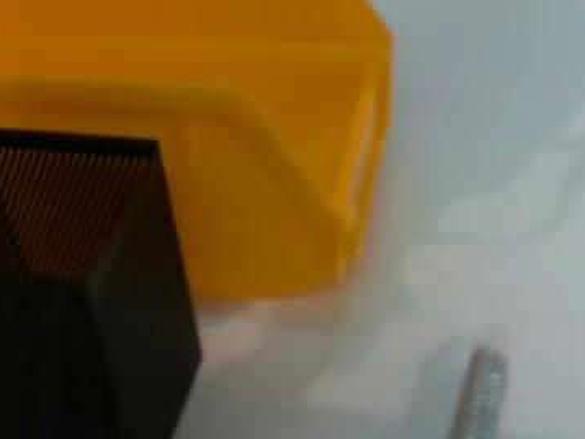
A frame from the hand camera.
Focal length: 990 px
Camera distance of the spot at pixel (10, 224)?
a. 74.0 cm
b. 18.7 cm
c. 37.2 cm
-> c.
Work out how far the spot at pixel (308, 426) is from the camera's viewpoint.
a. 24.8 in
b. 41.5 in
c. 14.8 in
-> c.
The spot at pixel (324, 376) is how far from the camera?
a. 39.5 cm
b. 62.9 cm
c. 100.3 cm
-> a.
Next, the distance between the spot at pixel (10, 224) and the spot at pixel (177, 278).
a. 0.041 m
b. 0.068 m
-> b.
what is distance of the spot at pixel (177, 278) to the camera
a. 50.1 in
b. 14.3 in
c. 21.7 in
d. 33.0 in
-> b.
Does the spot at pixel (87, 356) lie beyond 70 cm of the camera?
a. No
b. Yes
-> a.
